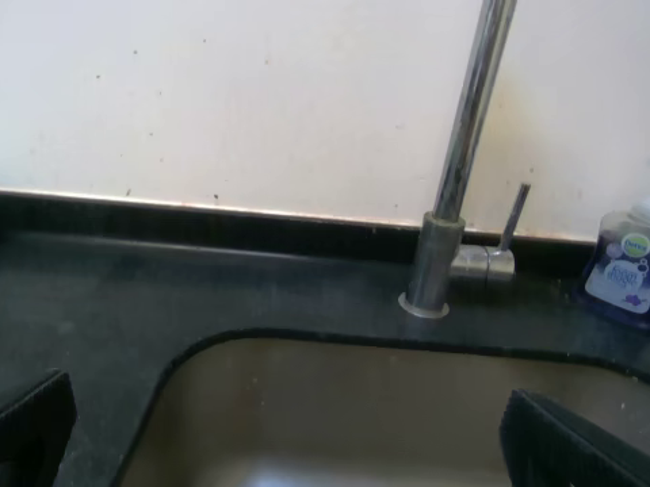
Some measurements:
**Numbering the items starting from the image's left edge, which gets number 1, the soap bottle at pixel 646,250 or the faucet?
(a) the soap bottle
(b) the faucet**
b

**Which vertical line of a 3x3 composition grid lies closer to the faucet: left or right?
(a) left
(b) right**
b

